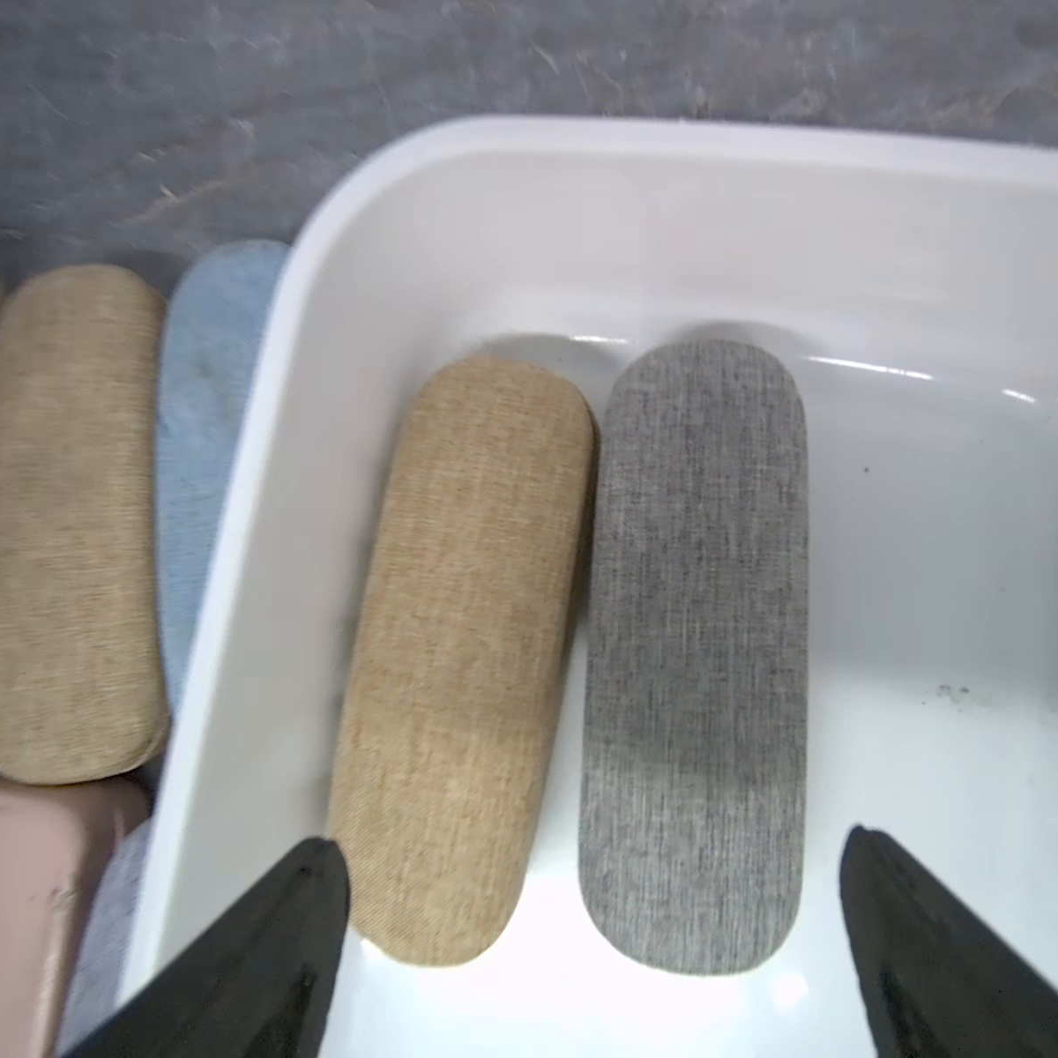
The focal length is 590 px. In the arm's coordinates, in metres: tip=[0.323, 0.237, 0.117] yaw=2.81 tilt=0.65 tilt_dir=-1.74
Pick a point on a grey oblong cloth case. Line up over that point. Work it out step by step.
Grey oblong cloth case: pixel (702, 512)
Where the gripper would land: (625, 781)
Gap right in the picture ≈ 0.020 m
Gap up in the picture ≈ 0.065 m
Picture right, in the arm's axes = (cos(yaw), sin(yaw)) = (cos(2.81), sin(2.81)) = (-0.946, 0.326)
Picture up, in the arm's axes = (-sin(yaw), cos(yaw)) = (-0.326, -0.946)
Move = gap right * picture right + gap up * picture up = 0.020 * (-0.946, 0.326) + 0.065 * (-0.326, -0.946) = (-0.040, -0.055) m
Goal = tip + move = (0.323, 0.237) + (-0.040, -0.055) = (0.283, 0.182) m
Length of the move = sqrt((-0.040)^2 + (-0.055)^2) = 0.068 m
Lined up before moving (within 0.02 m)? 0.068 >= 0.02, so no
